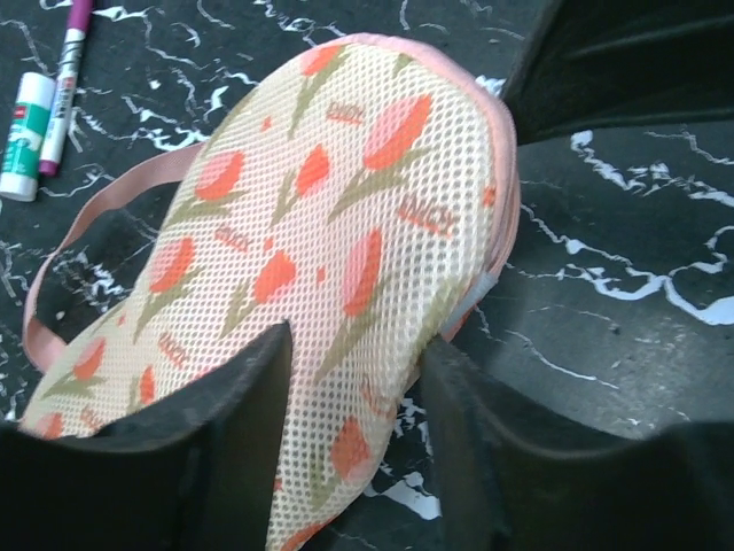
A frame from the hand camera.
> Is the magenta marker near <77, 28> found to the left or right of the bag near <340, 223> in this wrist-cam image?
Left.
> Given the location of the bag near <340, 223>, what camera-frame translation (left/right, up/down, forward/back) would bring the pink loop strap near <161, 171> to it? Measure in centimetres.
11.1 centimeters to the right, 4.5 centimeters down and 12.5 centimeters back.
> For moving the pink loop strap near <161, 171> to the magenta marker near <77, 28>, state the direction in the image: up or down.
Up.
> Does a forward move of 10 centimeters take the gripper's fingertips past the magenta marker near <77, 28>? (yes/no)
No.
